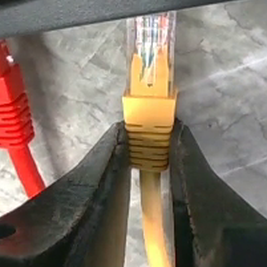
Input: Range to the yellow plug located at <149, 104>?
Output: 131 millimetres
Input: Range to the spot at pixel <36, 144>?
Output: 166 millimetres
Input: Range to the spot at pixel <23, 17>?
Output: 116 millimetres
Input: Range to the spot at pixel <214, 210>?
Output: 87 millimetres
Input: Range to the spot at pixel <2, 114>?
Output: 142 millimetres
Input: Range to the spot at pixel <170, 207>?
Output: 164 millimetres
